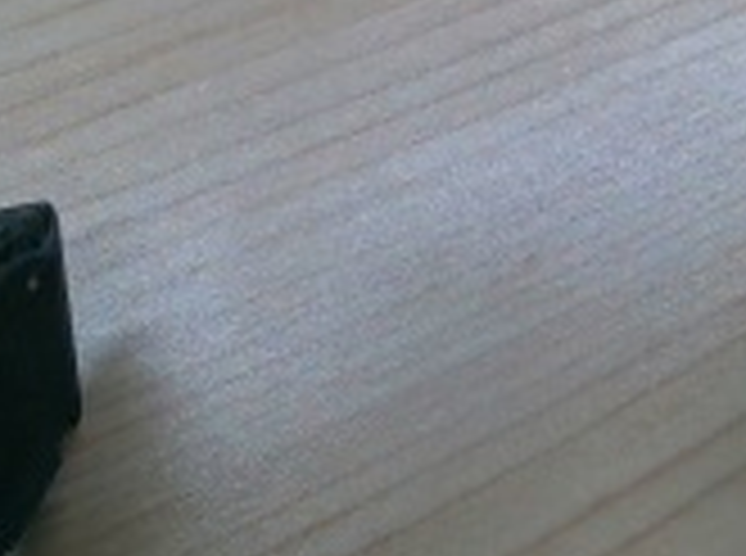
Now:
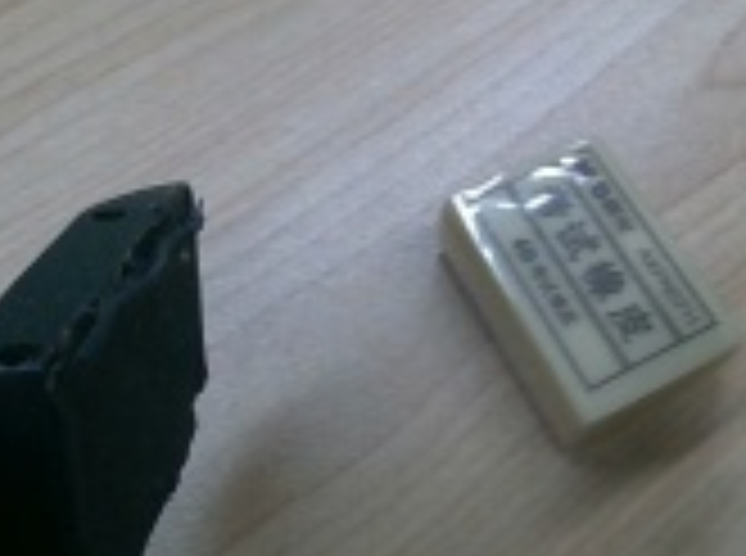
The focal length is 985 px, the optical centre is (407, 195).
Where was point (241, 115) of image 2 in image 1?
out of view
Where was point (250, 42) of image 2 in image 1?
out of view
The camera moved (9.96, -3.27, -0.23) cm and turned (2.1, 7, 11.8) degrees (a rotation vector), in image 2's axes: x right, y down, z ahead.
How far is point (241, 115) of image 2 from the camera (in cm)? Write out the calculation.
Match in image 1: out of view, so can't triangulate
Depth by eye ≈ 14.1 cm
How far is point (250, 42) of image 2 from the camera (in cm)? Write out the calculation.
Match in image 1: out of view, so can't triangulate
Depth by eye ≈ 14.8 cm
